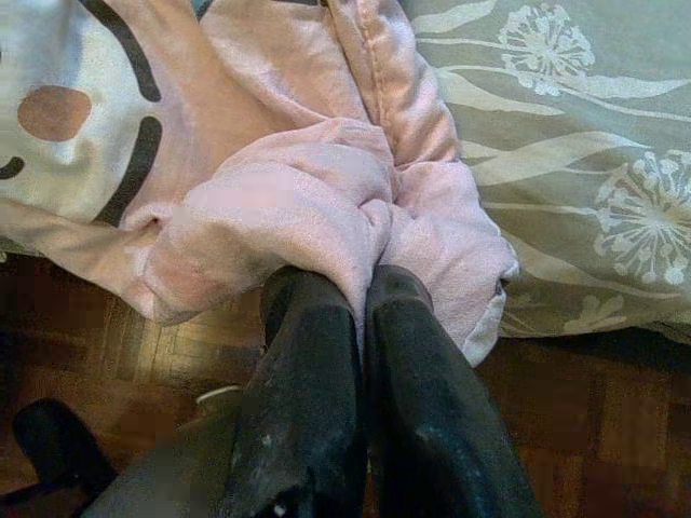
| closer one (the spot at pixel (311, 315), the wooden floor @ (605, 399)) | spot at pixel (311, 315) |
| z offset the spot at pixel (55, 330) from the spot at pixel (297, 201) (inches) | 22.4 |
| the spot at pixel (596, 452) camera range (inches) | 28.3 |
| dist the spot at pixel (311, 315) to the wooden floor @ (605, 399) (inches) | 32.8 |
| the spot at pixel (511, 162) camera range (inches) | 9.7 |
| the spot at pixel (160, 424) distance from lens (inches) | 25.3 |
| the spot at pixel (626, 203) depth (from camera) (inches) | 9.7 |
